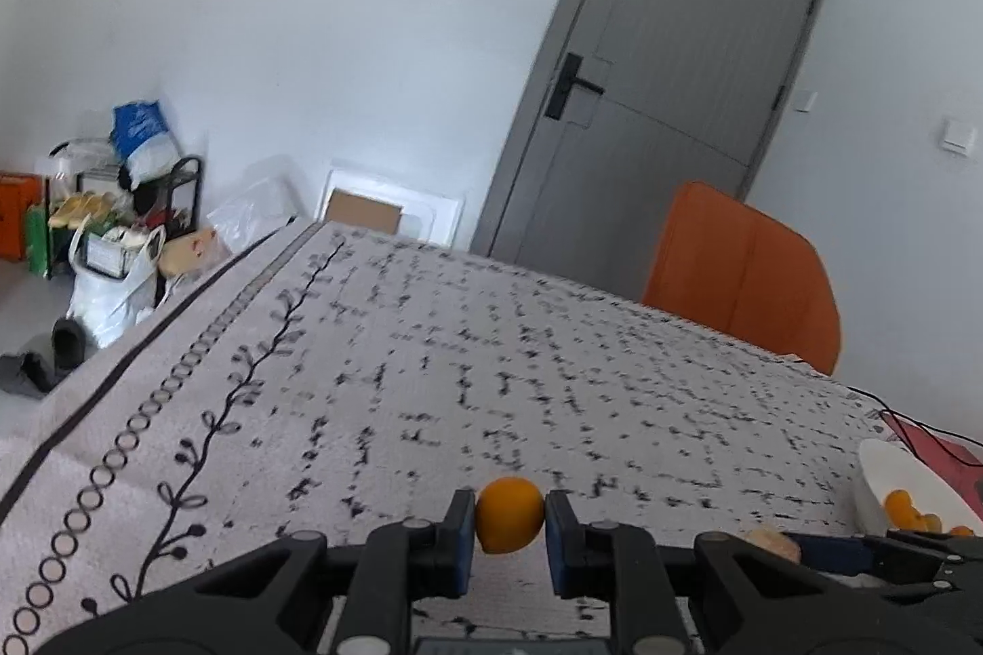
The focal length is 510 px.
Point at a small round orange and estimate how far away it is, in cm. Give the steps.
Location: (511, 504)
Edges: (509, 477), (509, 552)
Size in pixels = 552 - 477 = 75 px
Actual size ≈ 2.1 cm
Depth = focal length * actual size / size in pixels = 510 * 2.1 / 75 = 14.3 cm
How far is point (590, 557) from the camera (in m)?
0.10
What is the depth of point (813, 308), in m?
0.83
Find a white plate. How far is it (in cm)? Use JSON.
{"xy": [888, 467], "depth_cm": 33.3}
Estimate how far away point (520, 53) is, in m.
1.35
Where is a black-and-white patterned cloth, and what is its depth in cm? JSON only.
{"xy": [346, 378], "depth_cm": 24.4}
